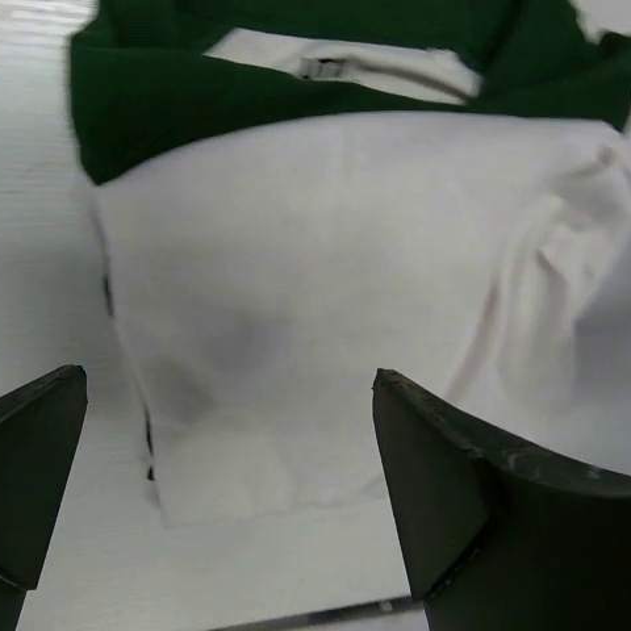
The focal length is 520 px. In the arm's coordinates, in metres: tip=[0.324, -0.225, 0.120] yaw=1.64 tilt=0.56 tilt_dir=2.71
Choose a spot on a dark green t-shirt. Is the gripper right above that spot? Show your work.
Dark green t-shirt: at (147, 95)
Where the gripper would land: (186, 300)
Offset right in the image ~ -0.008 m
Offset up in the image ~ 0.076 m
Image right, in the arm's axes = (cos(yaw), sin(yaw)) = (cos(1.64), sin(1.64)) = (-0.069, 0.998)
Image up, in the arm's axes = (-sin(yaw), cos(yaw)) = (-0.998, -0.069)
Move = offset right * image right + offset up * image up = -0.008 * (-0.069, 0.998) + 0.076 * (-0.998, -0.069) = (-0.075, -0.013) m
Goal = tip + move = (0.324, -0.225) + (-0.075, -0.013) = (0.249, -0.238) m
Distance to move = sqrt((-0.075)**2 + (-0.013)**2) = 0.076 m
Lined up (within 0.02 m)? 0.076 >= 0.02, so no
